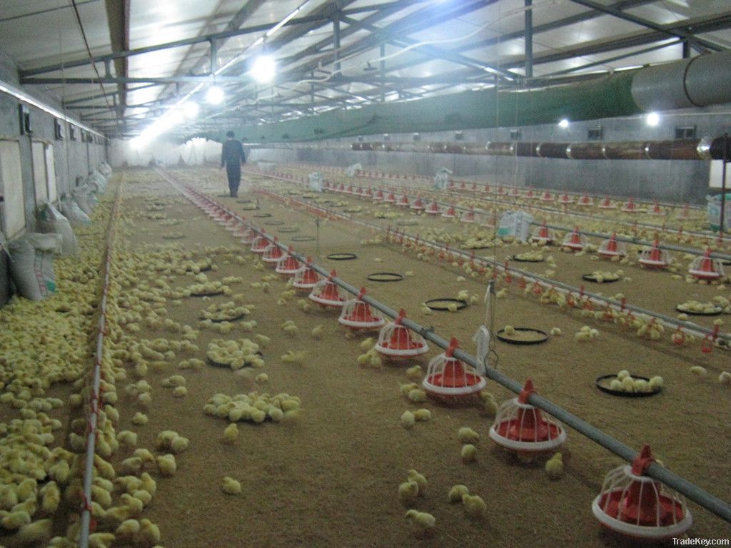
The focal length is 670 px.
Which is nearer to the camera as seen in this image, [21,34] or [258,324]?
[258,324]

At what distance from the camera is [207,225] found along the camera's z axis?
43.7 ft

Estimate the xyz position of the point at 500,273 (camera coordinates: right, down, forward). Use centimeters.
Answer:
(162, 0, 802)

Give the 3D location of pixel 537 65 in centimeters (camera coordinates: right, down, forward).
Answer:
(382, -463, 1488)

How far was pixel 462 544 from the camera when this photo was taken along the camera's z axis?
2.57m

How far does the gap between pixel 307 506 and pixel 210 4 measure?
7861 mm

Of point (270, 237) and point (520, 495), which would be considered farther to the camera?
point (270, 237)

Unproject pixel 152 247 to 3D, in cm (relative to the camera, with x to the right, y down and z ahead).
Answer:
(-324, -41, 1021)

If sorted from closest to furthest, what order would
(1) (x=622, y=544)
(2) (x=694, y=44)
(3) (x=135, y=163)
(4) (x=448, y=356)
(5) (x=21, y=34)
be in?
(1) (x=622, y=544) < (4) (x=448, y=356) < (5) (x=21, y=34) < (2) (x=694, y=44) < (3) (x=135, y=163)

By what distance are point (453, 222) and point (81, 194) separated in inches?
346

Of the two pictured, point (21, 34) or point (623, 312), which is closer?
point (623, 312)

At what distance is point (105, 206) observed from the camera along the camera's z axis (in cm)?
1775

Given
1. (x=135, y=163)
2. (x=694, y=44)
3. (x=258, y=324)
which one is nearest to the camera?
(x=258, y=324)

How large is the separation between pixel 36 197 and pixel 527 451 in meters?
10.0

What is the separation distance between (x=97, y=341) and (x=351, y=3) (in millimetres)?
7678

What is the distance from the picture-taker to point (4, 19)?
6699 mm

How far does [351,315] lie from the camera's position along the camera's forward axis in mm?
5570

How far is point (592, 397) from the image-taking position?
13.2ft

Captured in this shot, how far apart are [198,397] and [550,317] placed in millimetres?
3320

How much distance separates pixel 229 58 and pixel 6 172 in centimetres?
731

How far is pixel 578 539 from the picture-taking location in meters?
2.59

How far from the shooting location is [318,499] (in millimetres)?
2885

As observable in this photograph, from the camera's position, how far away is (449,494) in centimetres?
288
